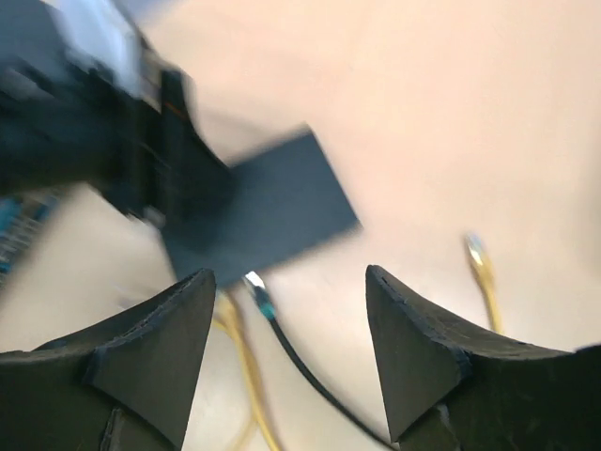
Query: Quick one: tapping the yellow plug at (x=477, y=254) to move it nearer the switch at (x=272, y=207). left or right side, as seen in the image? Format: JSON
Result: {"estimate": "right"}
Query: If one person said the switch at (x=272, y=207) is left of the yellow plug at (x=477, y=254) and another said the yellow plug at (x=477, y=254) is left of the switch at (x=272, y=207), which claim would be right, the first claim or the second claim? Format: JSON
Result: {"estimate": "the first claim"}
